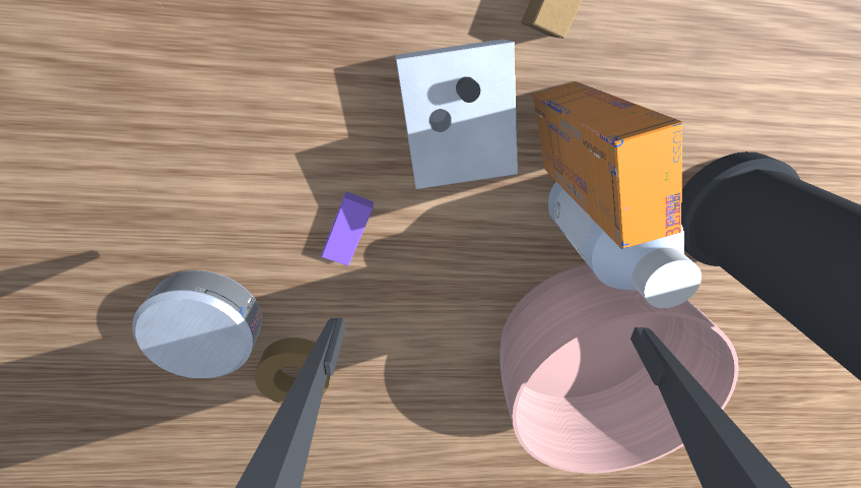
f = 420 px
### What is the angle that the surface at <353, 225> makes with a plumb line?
Approx. 90°.

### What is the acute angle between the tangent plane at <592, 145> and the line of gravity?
Approx. 0°.

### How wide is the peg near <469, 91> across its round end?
Approx. 1.2 centimetres.

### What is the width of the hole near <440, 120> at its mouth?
Approx. 1.4 centimetres.

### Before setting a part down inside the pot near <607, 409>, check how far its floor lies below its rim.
Approx. 7.3 centimetres.

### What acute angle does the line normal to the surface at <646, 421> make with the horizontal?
Approx. 3°.

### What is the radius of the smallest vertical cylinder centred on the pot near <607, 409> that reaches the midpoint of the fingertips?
Approx. 22.9 centimetres.

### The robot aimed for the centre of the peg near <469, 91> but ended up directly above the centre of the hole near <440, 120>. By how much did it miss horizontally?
Approx. 2.4 centimetres.

